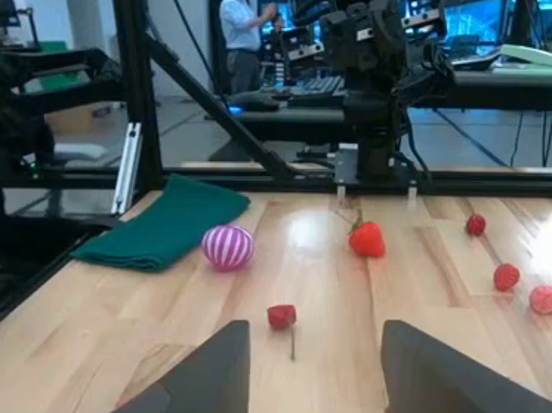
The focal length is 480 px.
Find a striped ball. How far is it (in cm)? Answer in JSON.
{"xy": [227, 240], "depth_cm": 50.3}
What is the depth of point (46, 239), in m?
0.623
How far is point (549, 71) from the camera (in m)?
0.933
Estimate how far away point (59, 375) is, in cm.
35.6
